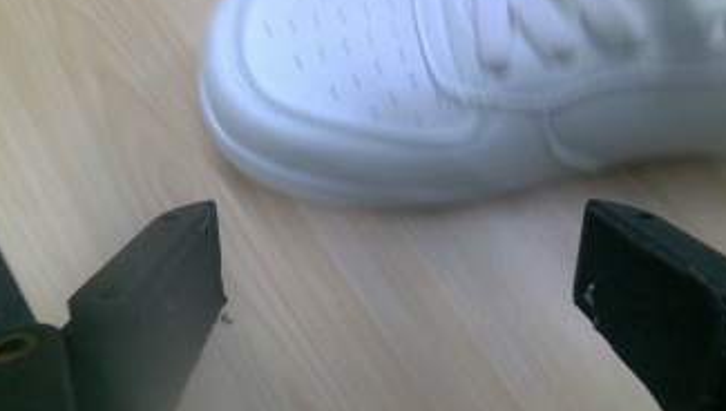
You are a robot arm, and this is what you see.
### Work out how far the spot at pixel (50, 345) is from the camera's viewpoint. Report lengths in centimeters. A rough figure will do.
Around 6 centimeters

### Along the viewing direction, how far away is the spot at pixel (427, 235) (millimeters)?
Around 188 millimeters

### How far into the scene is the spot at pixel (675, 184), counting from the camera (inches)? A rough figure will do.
Around 7 inches

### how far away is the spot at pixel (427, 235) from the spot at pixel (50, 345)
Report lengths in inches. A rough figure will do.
Around 6 inches

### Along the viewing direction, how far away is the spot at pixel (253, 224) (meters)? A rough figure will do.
Around 0.19 meters

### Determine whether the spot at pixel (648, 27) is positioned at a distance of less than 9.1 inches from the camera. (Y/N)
Y

